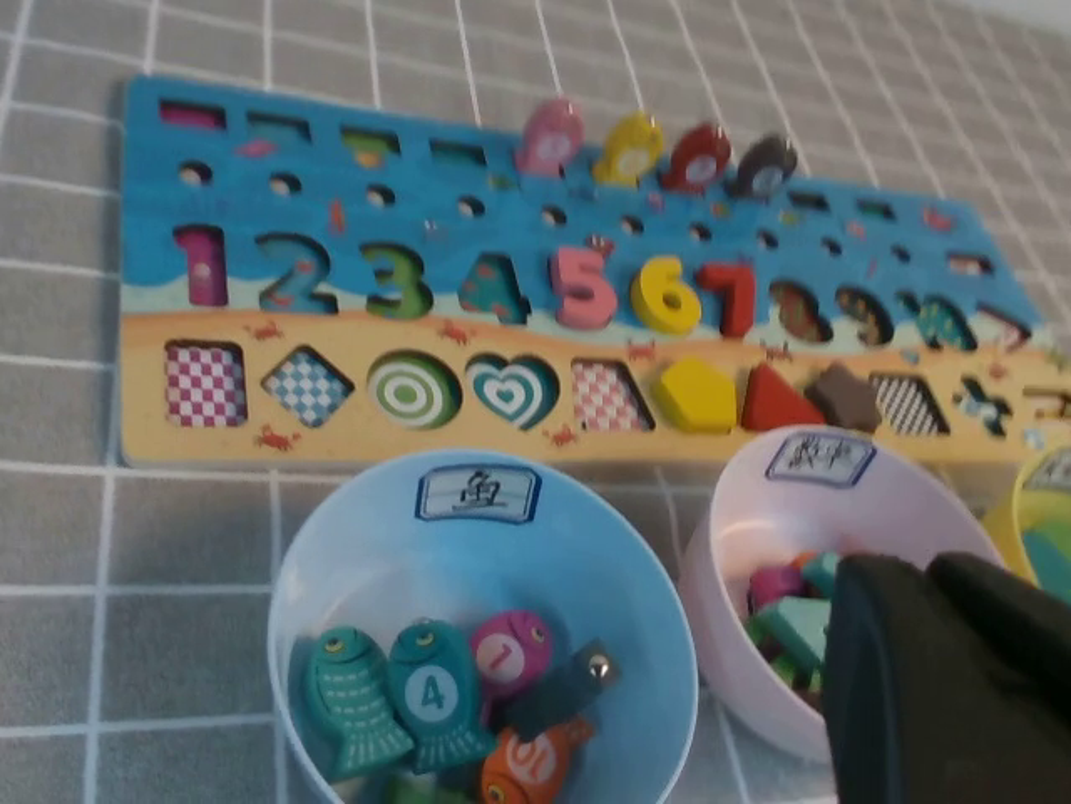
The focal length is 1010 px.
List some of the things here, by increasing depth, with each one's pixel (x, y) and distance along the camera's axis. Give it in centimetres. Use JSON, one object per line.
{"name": "green toy fish", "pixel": [432, 674], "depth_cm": 28.0}
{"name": "green toy fish", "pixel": [345, 680], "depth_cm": 28.3}
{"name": "orange toy fish", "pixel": [516, 773], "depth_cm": 28.5}
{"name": "pink toy fish", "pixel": [512, 650], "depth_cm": 30.5}
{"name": "light blue bowl", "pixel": [464, 538], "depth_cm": 32.5}
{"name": "wooden number puzzle board", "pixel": [303, 282], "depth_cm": 37.5}
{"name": "pink bowl", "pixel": [790, 491], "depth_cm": 38.1}
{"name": "yellow pentagon block", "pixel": [693, 394], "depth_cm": 40.0}
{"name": "red number seven", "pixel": [589, 302], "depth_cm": 41.0}
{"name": "red triangle block", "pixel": [770, 402], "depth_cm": 41.8}
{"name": "yellow bowl", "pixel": [1041, 489], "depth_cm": 42.5}
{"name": "yellow number six", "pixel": [661, 300], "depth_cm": 42.9}
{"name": "red number seven", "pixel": [735, 283], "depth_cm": 45.1}

